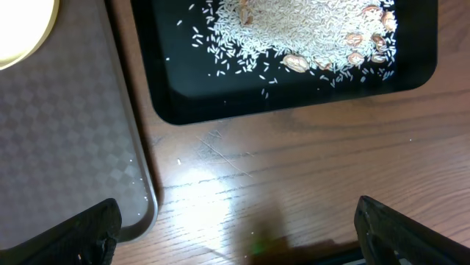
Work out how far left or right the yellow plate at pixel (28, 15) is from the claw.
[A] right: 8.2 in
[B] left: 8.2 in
B
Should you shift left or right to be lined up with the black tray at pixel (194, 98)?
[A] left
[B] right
A
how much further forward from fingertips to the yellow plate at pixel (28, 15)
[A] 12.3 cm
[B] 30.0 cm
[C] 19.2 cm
C
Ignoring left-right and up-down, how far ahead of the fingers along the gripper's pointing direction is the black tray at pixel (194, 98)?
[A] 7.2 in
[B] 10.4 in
A
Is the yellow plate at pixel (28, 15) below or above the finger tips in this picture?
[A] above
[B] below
A
